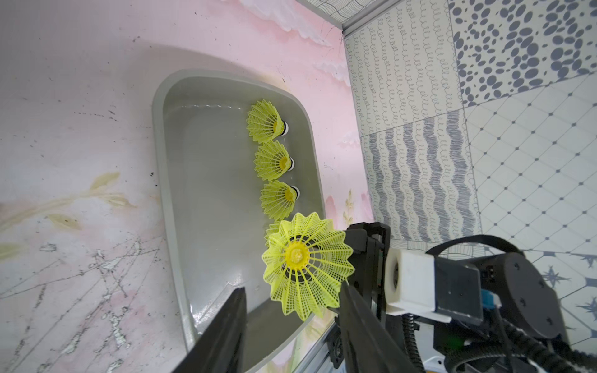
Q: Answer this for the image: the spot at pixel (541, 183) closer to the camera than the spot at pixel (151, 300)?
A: No
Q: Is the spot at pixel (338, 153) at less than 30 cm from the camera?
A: No
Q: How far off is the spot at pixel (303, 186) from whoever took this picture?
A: 41 cm
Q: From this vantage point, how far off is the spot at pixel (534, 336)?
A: 16 cm
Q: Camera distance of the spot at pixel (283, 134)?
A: 39 cm
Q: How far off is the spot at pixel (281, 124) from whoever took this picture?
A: 36 cm
